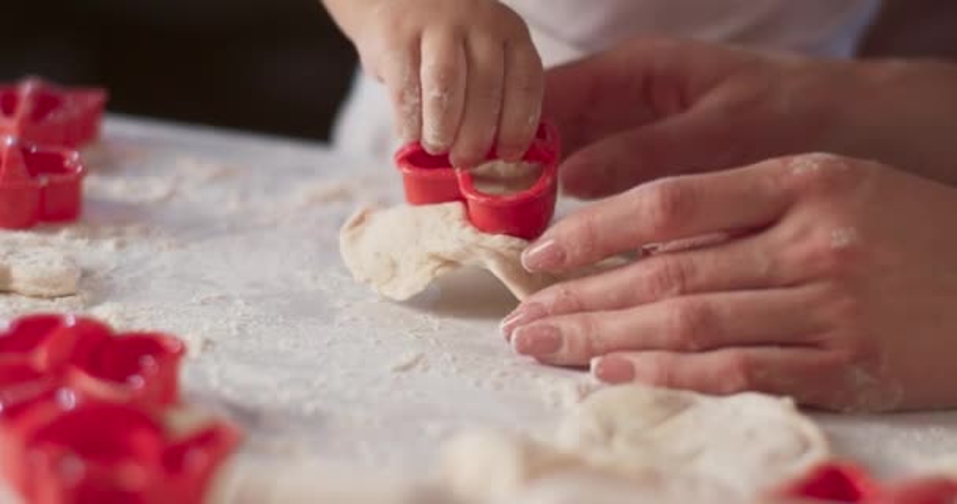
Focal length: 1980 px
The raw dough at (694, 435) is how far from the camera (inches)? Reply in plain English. The depth of the raw dough at (694, 435) is 21.1 inches.
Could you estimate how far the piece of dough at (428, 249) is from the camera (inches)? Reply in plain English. The piece of dough at (428, 249) appears at a camera distance of 24.3 inches.
